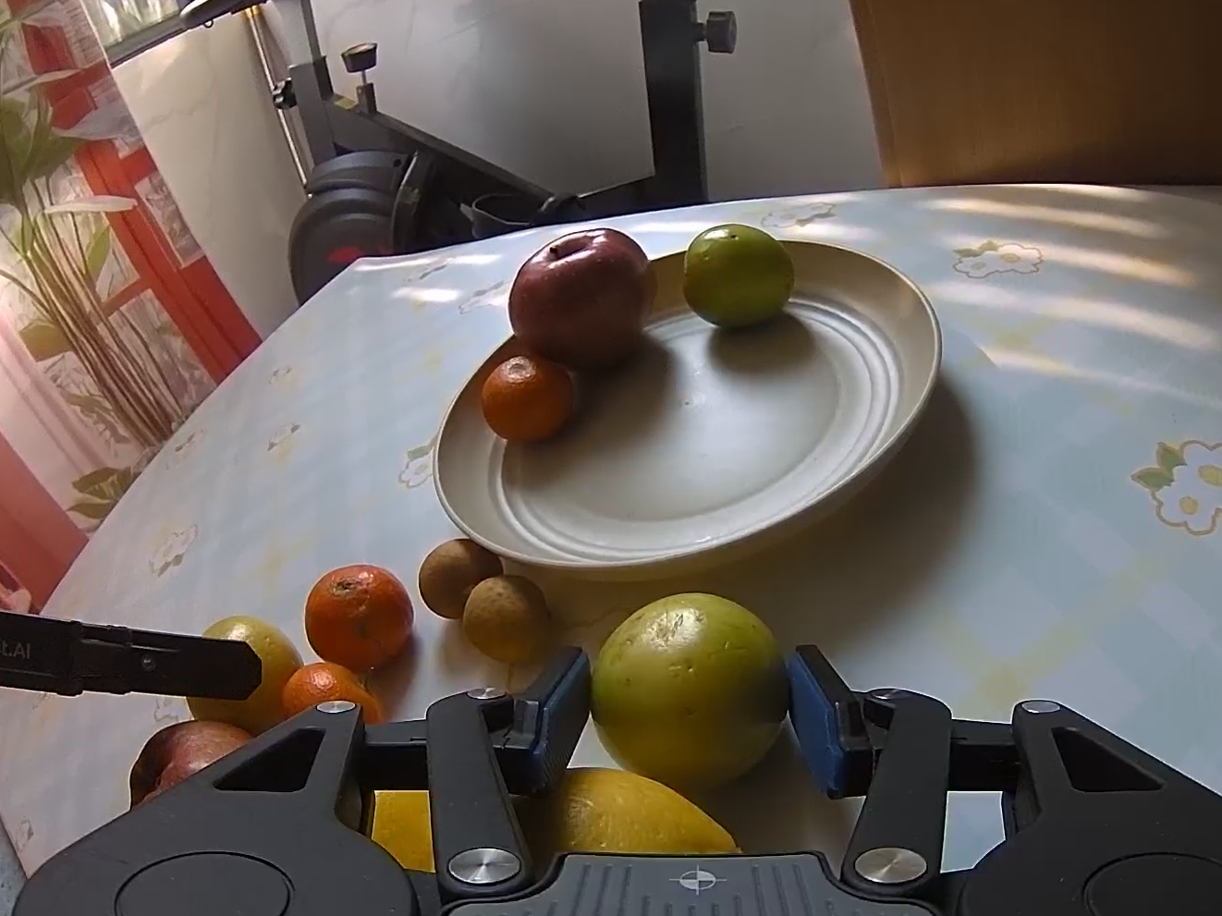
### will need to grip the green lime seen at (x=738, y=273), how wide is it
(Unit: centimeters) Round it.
5 centimeters, roughly.

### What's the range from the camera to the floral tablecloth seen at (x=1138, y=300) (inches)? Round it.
Roughly 10 inches from the viewpoint.

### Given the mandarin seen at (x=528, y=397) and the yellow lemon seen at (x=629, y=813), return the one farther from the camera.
It would be the mandarin.

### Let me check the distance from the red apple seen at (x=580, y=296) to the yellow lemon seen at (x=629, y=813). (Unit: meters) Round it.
Approximately 0.21 meters.

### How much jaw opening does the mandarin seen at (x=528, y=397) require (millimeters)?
40 millimeters wide.

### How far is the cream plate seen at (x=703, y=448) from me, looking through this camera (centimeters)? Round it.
I'd estimate 25 centimeters.

